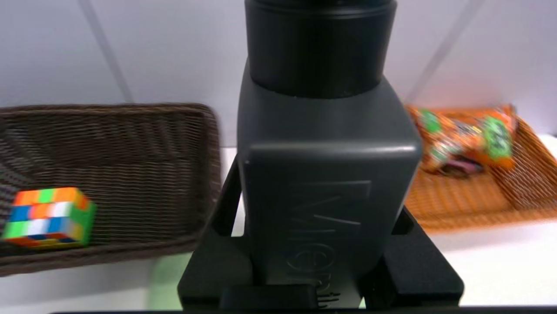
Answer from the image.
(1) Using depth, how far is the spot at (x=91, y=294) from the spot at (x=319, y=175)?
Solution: about 0.405 metres
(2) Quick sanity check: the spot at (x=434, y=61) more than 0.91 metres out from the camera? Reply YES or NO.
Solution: NO
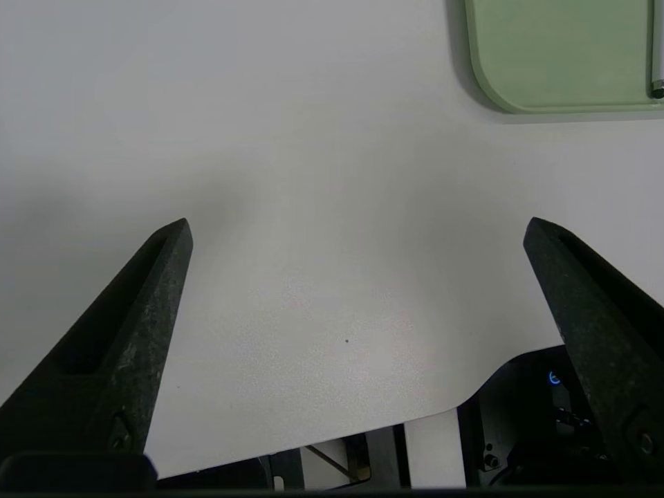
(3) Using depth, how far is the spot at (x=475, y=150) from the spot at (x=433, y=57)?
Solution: about 0.058 metres
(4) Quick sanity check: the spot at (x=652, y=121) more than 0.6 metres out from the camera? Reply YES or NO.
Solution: NO
